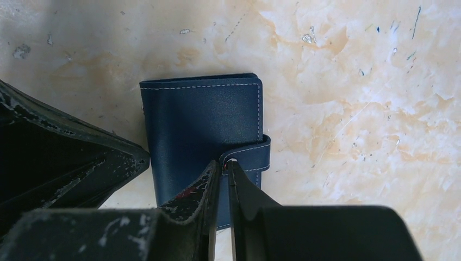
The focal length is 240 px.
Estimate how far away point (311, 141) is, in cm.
19.0
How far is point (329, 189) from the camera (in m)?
0.21
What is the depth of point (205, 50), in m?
0.15
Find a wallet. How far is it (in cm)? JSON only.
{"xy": [204, 110], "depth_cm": 14.0}
